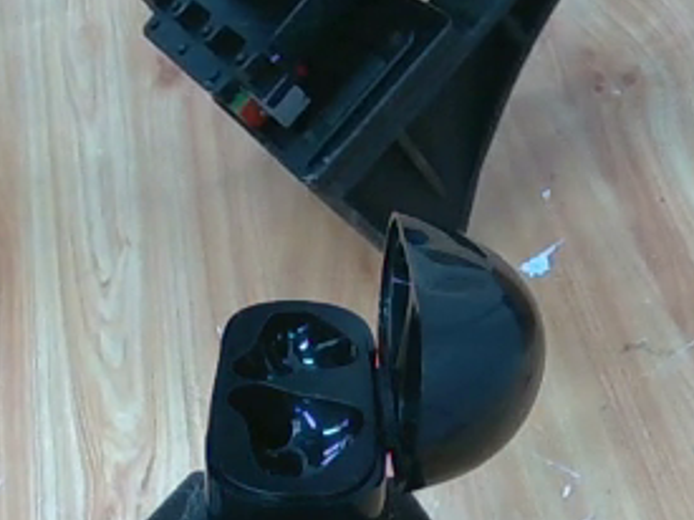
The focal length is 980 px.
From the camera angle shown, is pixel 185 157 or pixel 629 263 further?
pixel 185 157

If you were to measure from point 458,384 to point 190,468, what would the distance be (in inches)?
8.47

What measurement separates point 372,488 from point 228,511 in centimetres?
1.7

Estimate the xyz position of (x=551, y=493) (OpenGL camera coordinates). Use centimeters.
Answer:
(5.9, -6.7, -27.7)

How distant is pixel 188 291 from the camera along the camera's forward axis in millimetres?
341

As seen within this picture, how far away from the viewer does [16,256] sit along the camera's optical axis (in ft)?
1.19

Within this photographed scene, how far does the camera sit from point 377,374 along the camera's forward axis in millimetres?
122

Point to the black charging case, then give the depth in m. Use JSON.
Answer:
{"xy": [296, 437], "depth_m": 0.114}

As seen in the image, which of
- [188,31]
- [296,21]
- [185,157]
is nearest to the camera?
[296,21]

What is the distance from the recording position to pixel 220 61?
0.821 ft

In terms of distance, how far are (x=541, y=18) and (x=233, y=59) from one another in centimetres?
7.5

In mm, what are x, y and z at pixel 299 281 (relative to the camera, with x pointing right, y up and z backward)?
(-16, -8, -335)

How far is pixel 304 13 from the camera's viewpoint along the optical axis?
234 mm

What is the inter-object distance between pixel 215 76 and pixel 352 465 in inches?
6.33

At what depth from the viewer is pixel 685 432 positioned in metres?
0.28

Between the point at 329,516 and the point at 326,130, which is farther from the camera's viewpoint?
the point at 326,130

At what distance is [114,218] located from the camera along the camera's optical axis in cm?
36.6

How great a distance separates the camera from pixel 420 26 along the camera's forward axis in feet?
0.76
